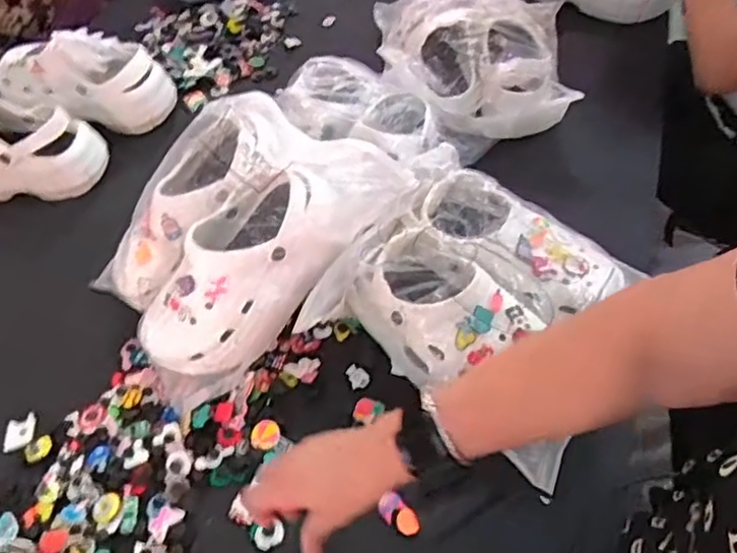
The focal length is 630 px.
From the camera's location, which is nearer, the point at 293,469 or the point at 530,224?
the point at 293,469

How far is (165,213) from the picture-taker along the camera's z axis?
2.201 feet

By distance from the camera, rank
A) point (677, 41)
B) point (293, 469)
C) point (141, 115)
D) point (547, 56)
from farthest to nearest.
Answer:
1. point (677, 41)
2. point (141, 115)
3. point (547, 56)
4. point (293, 469)

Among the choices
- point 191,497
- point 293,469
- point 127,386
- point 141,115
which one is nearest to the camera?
point 293,469

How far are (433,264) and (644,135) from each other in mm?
697

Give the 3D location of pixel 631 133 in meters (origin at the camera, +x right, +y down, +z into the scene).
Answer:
(0.496, -0.269, 1.154)

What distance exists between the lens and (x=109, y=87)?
0.89 meters

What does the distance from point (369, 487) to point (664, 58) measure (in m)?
0.91

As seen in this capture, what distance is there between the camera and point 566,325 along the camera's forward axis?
0.44 m

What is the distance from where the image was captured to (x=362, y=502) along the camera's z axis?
50.1 centimetres

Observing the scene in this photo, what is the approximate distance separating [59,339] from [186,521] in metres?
0.34

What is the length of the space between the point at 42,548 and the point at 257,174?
0.40 m

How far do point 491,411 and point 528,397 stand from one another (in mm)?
28

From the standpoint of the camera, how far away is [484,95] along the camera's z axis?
0.82m

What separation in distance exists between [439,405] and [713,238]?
993 mm

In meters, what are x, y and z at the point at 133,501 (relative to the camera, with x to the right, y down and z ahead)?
(-0.224, 0.215, 0.635)

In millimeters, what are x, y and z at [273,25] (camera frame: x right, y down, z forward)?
(-160, -425, 1064)

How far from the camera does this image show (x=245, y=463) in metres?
0.67

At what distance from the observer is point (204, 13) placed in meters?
1.05

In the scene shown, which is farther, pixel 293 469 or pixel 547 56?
pixel 547 56

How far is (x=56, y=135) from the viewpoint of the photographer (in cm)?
84.7

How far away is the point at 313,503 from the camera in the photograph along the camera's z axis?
51.8cm
